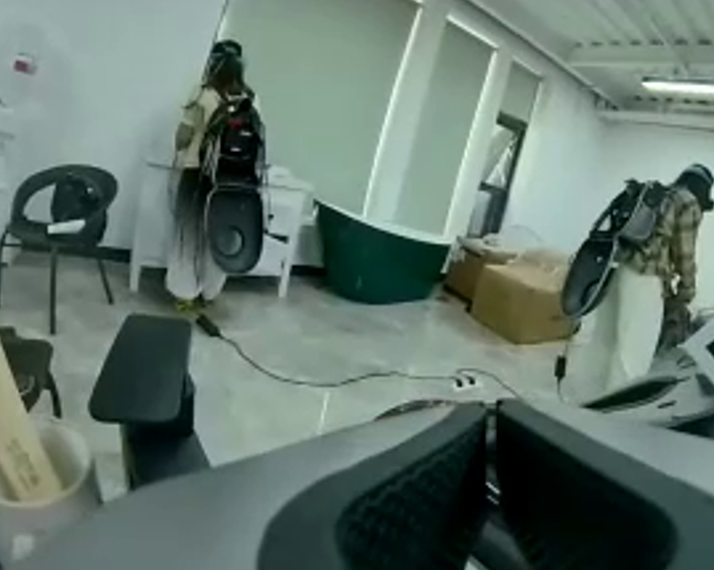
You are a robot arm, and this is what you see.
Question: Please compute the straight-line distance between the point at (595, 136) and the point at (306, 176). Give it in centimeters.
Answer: Estimated: 343.6 cm.

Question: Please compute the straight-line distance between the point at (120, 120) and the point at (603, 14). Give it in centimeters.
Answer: Estimated: 380.7 cm.

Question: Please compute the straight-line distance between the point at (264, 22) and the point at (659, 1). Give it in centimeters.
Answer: Estimated: 300.1 cm.

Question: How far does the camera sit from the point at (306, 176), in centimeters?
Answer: That's 317.8 cm.

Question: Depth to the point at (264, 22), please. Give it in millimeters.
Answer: I'd say 2568 mm.

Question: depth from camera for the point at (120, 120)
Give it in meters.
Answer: Somewhere near 2.416 m.

